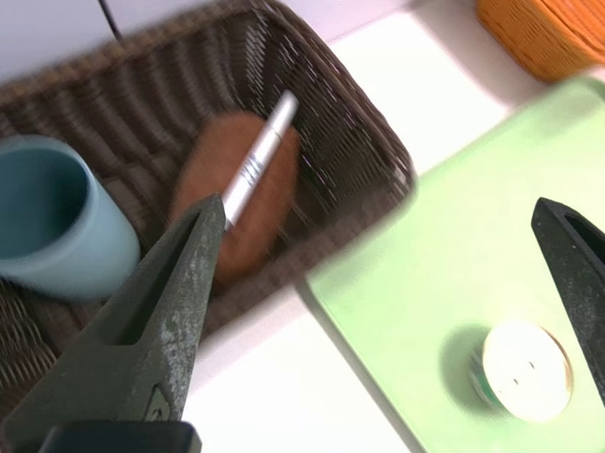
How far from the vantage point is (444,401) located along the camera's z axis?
12.83 inches

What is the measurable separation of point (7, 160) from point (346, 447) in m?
0.279

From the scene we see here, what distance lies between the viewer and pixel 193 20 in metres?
0.306

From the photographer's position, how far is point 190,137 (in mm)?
381

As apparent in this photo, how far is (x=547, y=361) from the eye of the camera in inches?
12.06

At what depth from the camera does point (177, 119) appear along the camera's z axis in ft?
1.186

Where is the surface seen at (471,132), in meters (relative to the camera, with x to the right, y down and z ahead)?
(0.164, -0.092, 0.418)

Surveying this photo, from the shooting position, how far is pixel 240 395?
1.066 feet

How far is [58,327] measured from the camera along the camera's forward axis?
32.9cm

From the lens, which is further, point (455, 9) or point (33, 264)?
point (455, 9)

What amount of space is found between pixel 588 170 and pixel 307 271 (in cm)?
32.3

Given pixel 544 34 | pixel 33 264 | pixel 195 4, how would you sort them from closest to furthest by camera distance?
pixel 33 264
pixel 195 4
pixel 544 34

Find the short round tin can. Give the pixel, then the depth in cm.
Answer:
(526,371), 30.5 cm

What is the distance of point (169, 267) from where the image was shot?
0.097 m

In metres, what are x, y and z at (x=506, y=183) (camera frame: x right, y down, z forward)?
(0.191, -0.040, 0.397)

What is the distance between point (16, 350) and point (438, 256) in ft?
1.013

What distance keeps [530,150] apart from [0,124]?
16.68 inches

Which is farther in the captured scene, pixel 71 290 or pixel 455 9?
pixel 455 9
